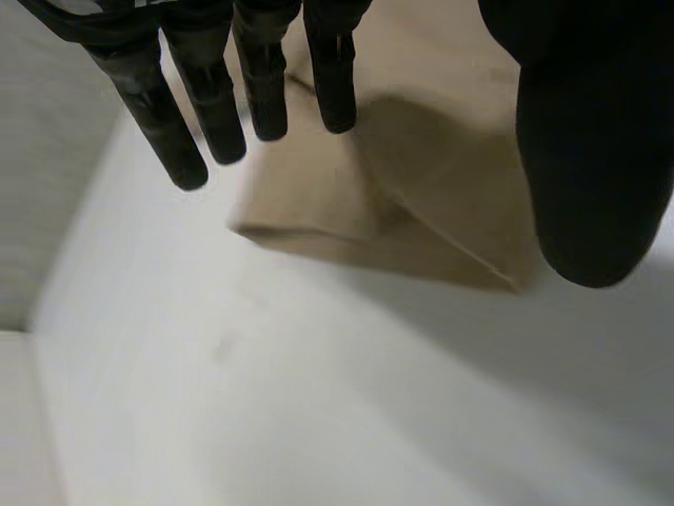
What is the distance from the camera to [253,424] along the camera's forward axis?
0.267m

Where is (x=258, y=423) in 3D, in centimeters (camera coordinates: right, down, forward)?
(-5.1, 10.7, 26.4)

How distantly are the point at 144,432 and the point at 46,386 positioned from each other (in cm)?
32.1

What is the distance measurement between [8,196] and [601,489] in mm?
818

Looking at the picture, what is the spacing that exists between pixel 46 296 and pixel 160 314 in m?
0.446

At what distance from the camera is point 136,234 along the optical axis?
1.660ft

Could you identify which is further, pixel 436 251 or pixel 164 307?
pixel 164 307

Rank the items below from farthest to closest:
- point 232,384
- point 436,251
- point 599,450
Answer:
point 232,384
point 436,251
point 599,450

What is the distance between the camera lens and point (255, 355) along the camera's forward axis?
0.936 feet

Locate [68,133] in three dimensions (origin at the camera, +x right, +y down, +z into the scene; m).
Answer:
(-0.443, -0.203, 0.674)

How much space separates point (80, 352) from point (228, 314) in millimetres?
316

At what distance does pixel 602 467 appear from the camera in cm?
15.3

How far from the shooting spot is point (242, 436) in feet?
0.887

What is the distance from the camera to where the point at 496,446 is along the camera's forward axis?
0.175 metres

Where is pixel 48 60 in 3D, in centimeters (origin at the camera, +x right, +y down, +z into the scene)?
(-44.5, -30.2, 63.0)

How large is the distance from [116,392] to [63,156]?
467mm

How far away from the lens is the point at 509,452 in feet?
0.562

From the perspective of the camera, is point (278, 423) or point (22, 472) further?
point (22, 472)

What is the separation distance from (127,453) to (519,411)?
13.41 inches

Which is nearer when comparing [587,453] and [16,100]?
[587,453]

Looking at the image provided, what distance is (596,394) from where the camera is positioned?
0.527 feet

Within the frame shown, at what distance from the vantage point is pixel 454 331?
7.98 inches

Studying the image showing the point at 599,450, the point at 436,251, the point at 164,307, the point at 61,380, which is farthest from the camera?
the point at 61,380
